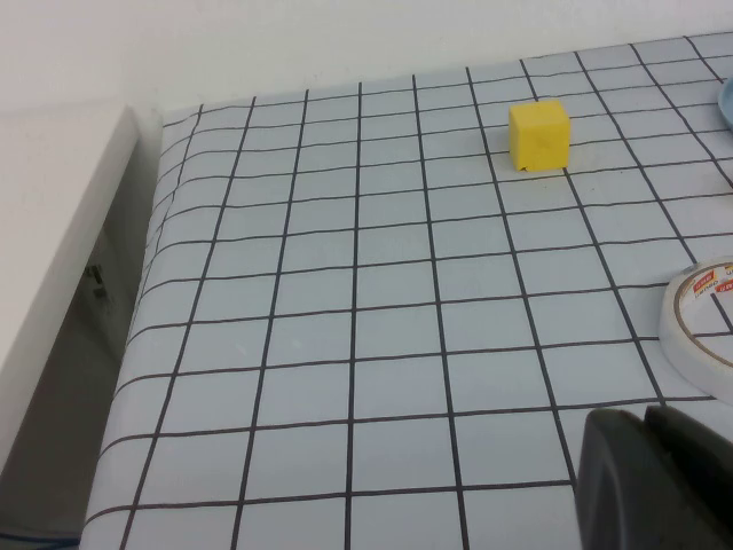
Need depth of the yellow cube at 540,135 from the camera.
47.0 centimetres

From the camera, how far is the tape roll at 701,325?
35.2 centimetres

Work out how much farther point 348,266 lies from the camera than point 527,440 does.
11.6 centimetres

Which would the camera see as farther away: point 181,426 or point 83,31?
Point 83,31

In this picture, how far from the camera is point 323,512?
29.7 centimetres

